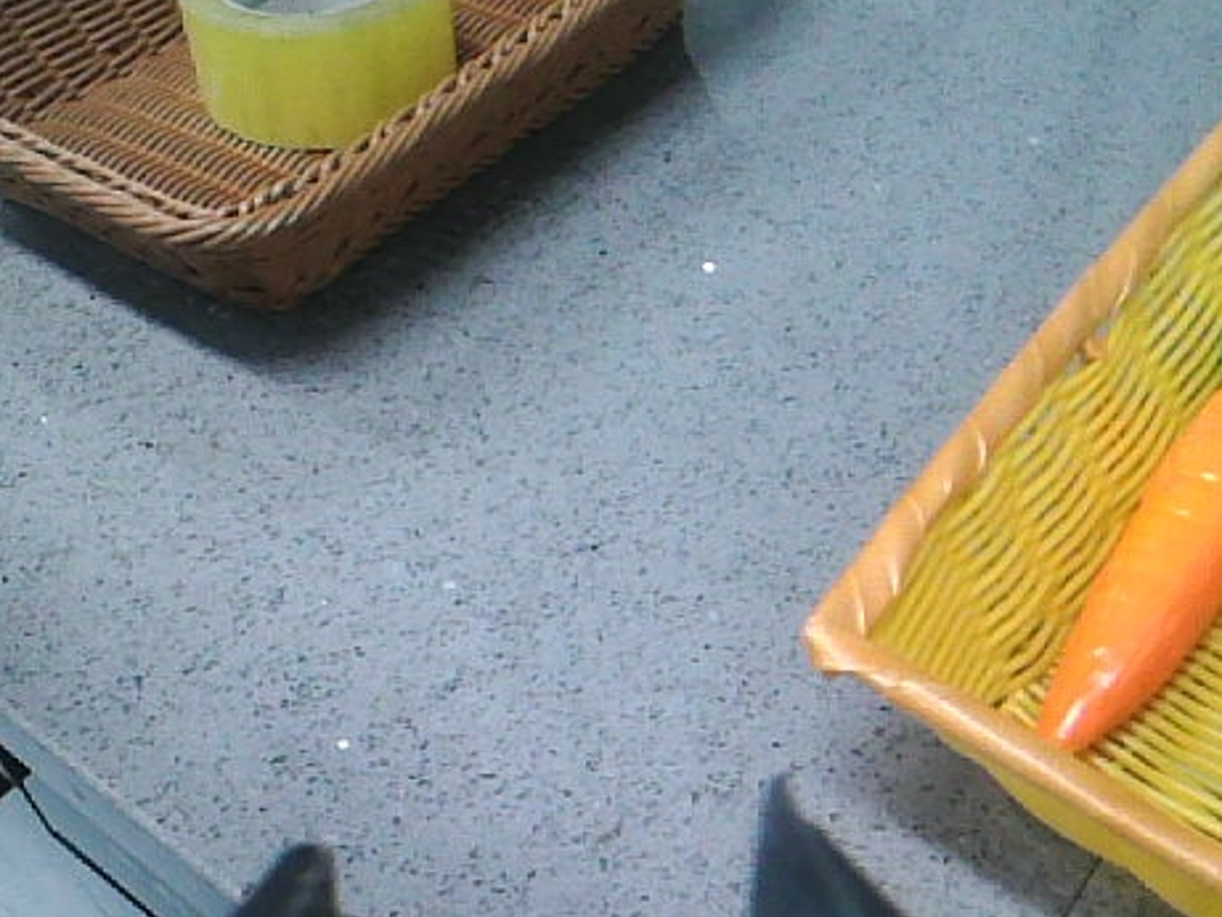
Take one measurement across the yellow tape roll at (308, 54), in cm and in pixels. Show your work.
Actual size ≈ 10.4 cm
Opposite edges: (194, 58), (454, 58)
Apparent size = 454 - 194 = 260 px
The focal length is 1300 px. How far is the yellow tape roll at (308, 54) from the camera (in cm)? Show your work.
Depth = focal length * actual size / apparent size = 1300 * 10.4 / 260 = 52.0 cm
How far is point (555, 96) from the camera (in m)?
0.534
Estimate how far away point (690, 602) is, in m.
0.389
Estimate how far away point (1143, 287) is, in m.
0.386
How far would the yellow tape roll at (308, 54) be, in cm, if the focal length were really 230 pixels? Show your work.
Depth = focal length * actual size / apparent size = 230 * 10.4 / 260 = 9.2 cm
